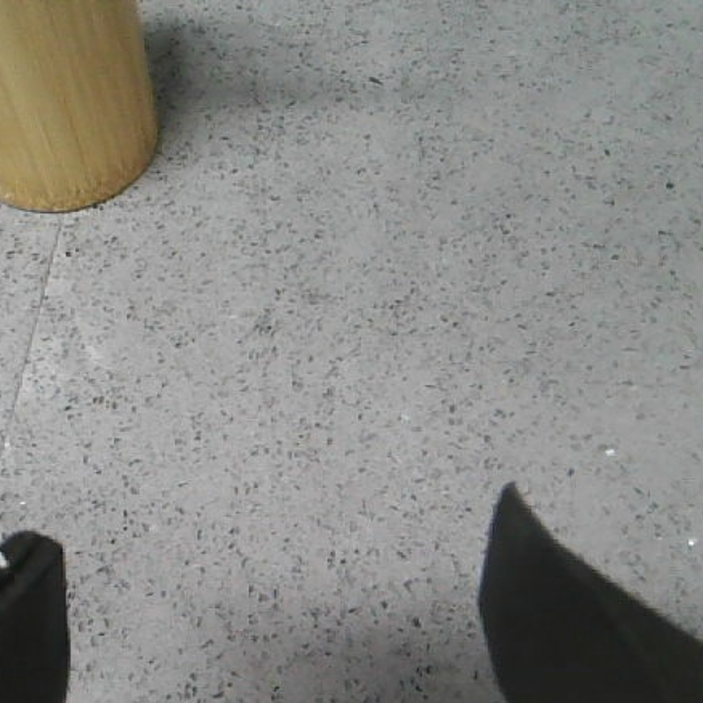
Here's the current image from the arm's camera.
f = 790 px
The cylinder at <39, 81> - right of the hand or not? No
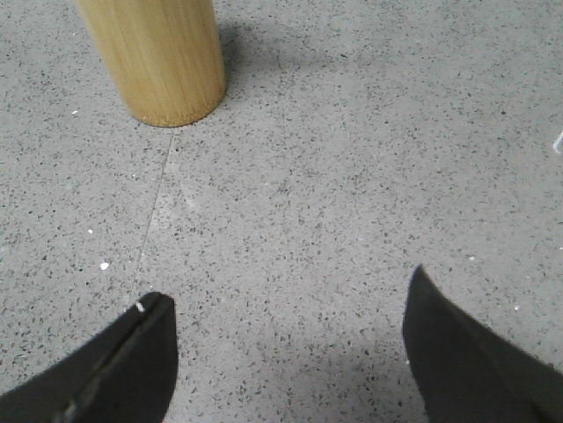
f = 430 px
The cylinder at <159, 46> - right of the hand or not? No
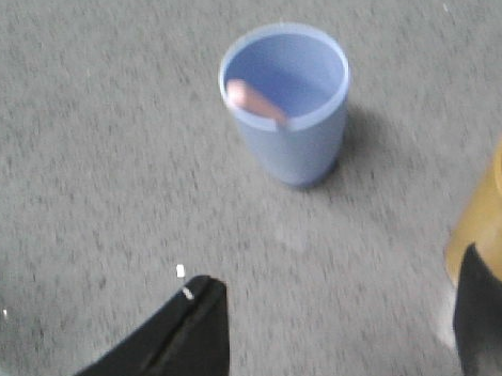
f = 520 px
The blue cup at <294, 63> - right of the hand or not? No
